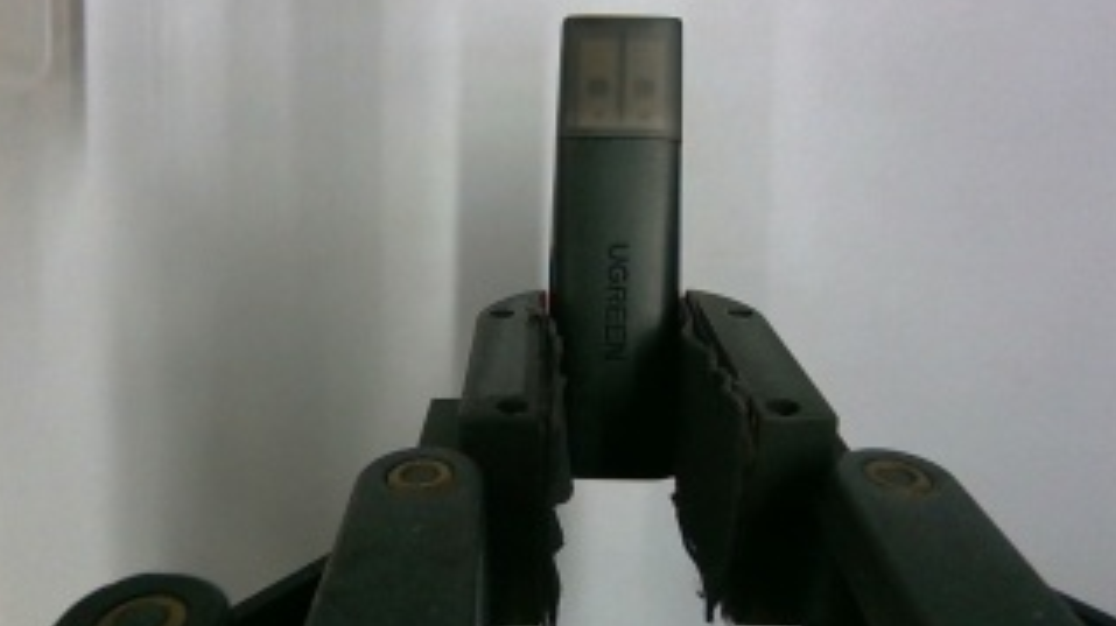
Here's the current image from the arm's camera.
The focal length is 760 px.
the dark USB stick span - 5.3 cm.
